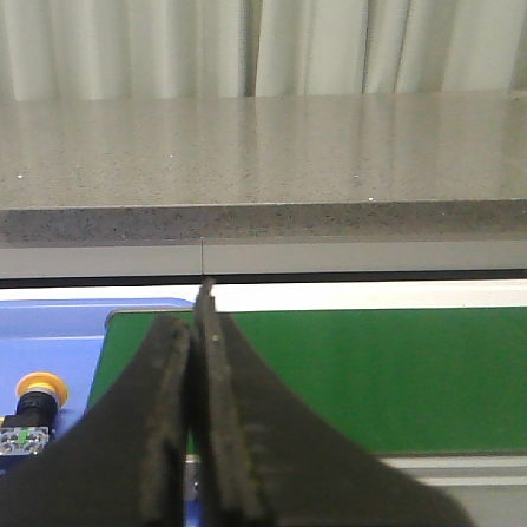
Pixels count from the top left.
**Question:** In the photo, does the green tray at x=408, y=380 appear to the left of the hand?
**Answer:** no

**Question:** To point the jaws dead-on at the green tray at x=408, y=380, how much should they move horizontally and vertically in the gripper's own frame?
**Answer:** right: 0.141 m, then down: 0.152 m

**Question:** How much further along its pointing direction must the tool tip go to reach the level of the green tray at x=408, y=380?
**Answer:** 0.211 m

